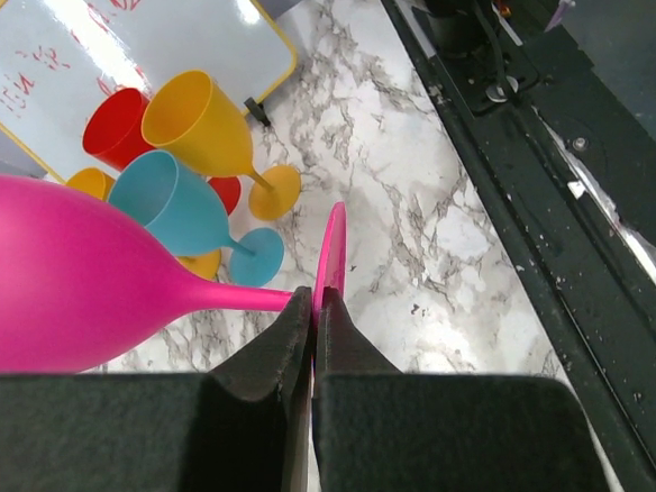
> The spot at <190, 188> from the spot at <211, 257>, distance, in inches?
About 7.1 in apart.
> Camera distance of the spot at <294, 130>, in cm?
The spot at <294, 130> sits about 56.2 cm away.
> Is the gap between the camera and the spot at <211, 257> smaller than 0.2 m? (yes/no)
no
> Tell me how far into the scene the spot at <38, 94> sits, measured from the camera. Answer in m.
0.558 m, roughly.
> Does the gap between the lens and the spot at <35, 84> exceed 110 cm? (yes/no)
no
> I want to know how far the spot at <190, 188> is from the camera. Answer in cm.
Close to 37.4 cm.
